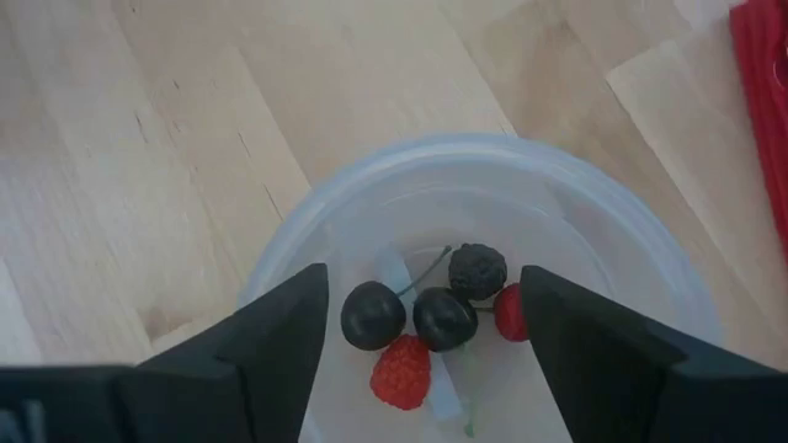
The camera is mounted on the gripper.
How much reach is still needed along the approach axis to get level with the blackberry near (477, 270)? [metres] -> roughly 0.039 m
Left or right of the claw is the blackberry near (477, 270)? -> right
